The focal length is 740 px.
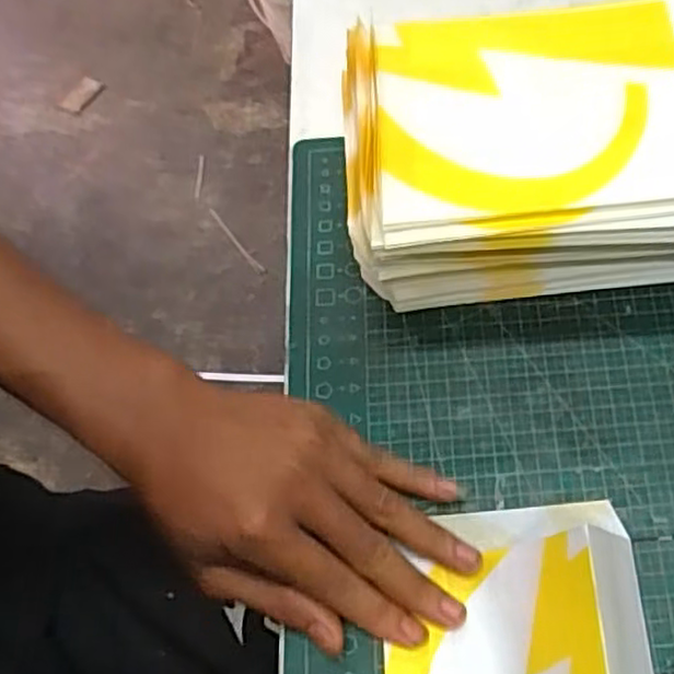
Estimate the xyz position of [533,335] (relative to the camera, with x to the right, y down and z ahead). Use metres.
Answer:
(0.103, -0.001, 0.374)

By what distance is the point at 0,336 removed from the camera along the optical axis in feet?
1.182

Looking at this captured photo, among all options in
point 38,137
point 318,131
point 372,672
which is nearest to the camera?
point 372,672

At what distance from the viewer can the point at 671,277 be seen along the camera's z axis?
368 mm

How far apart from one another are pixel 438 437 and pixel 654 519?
0.110 m

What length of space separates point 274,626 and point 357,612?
0.459ft

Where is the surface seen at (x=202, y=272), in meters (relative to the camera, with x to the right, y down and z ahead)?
(-0.221, -0.107, 1.301)

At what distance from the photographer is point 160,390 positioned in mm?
356

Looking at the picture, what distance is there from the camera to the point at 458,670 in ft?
1.024

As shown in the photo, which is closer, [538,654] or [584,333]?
[538,654]

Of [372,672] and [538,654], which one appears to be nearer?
[538,654]

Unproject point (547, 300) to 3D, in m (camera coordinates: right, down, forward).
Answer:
(0.112, -0.019, 0.379)

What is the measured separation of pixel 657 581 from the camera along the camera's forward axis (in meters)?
0.313

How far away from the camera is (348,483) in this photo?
322mm

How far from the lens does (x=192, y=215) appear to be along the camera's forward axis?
135.7 centimetres

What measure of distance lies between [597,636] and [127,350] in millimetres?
245

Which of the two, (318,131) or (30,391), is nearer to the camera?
(30,391)

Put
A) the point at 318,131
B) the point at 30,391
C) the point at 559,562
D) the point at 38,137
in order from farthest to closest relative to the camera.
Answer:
1. the point at 38,137
2. the point at 318,131
3. the point at 30,391
4. the point at 559,562

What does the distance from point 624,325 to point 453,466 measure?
11.7cm

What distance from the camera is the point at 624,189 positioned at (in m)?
0.293

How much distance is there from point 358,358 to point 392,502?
0.086m

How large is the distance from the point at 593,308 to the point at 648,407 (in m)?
0.060

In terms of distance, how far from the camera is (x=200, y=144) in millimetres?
1430
